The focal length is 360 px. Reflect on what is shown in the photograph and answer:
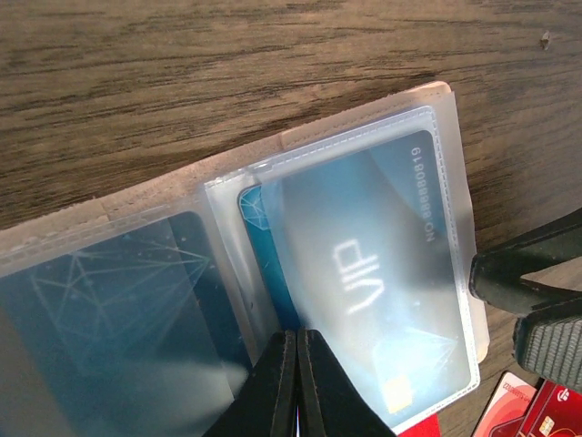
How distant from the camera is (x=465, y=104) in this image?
0.388ft

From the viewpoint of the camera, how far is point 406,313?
0.10 metres

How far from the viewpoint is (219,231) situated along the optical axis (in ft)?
0.27

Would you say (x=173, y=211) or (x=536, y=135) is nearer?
(x=173, y=211)

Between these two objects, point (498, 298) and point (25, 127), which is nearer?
point (25, 127)

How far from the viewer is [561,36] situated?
0.14 meters

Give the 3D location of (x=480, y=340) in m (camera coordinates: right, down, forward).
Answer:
(0.068, 0.044, 0.130)

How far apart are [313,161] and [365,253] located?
0.093ft

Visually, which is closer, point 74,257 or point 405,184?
point 74,257

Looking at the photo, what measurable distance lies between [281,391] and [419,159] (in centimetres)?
6.7

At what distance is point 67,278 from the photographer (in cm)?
7.1

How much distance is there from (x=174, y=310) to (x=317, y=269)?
1.39 inches

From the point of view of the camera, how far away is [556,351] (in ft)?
0.27

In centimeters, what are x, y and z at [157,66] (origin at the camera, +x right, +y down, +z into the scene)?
(-3.0, -3.3, 7.6)

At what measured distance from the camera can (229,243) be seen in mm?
82

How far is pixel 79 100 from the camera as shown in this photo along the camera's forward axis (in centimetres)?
7.1

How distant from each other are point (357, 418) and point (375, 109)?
78 mm
